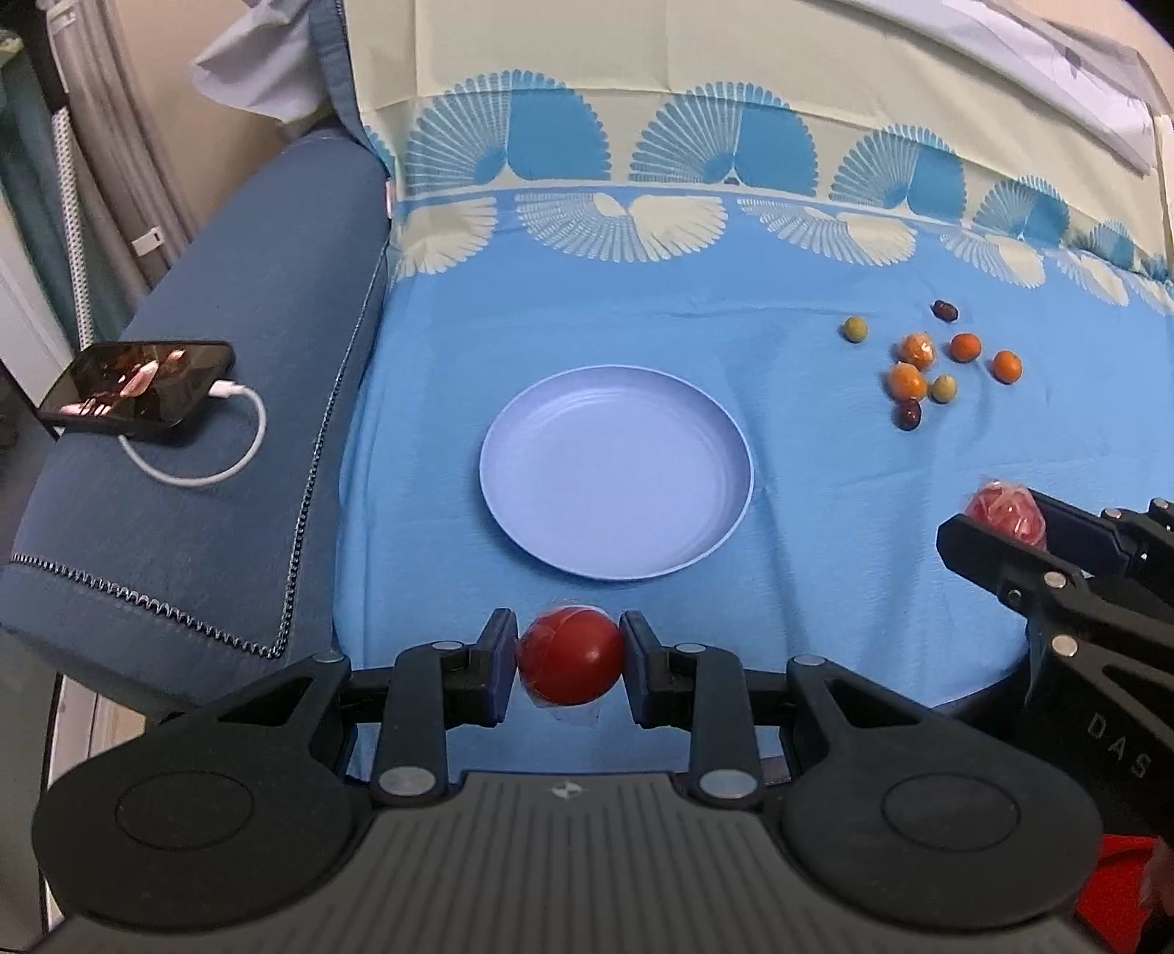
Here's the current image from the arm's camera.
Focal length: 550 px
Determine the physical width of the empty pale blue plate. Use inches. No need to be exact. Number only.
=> 8
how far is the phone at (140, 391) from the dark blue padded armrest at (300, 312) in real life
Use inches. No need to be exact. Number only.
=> 6
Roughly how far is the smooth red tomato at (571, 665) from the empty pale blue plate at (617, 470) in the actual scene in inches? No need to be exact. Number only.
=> 12
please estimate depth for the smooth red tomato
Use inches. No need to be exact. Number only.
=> 5
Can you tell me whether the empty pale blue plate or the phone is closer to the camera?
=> phone
